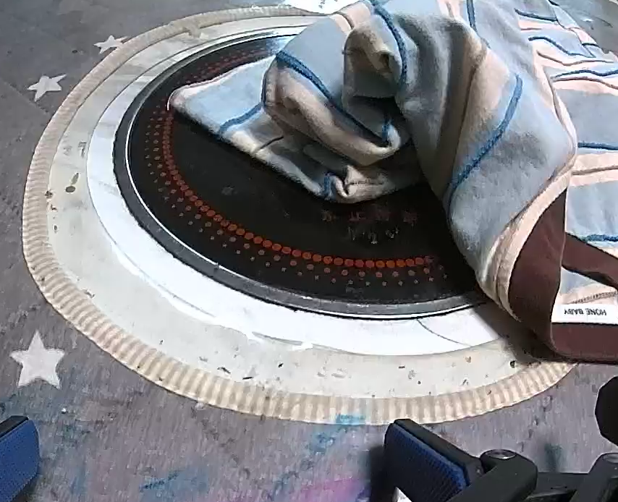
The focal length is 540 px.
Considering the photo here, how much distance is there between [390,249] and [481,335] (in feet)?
0.17

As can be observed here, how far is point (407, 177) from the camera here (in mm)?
234

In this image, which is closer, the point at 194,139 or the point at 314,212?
the point at 314,212

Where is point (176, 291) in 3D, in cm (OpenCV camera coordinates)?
(-4.8, 1.5, 19.3)

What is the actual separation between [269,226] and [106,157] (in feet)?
0.30

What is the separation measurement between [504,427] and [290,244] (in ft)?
0.35

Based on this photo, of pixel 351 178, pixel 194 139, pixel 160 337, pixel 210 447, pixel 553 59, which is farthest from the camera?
pixel 553 59

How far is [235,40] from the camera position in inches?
13.20

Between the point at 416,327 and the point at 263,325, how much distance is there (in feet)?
0.18

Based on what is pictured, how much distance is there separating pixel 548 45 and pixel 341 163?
23.1cm

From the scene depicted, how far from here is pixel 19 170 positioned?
23.8 cm

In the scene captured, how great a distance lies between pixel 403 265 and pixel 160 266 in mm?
95

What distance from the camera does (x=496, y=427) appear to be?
163 millimetres

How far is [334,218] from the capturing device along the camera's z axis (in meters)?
0.23

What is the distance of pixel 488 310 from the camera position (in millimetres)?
197

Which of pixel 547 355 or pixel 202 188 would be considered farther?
pixel 202 188

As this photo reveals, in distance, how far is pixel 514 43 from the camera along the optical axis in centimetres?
25.7

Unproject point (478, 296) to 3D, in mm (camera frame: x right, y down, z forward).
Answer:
(66, 17, 202)

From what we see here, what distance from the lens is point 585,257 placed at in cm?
21.7

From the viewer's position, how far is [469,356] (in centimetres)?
18.3

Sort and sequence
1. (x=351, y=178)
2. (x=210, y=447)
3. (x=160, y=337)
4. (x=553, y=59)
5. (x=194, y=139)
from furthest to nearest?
(x=553, y=59) → (x=194, y=139) → (x=351, y=178) → (x=160, y=337) → (x=210, y=447)

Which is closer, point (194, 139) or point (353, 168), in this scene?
point (353, 168)

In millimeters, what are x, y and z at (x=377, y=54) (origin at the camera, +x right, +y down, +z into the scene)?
(27, -71, 186)
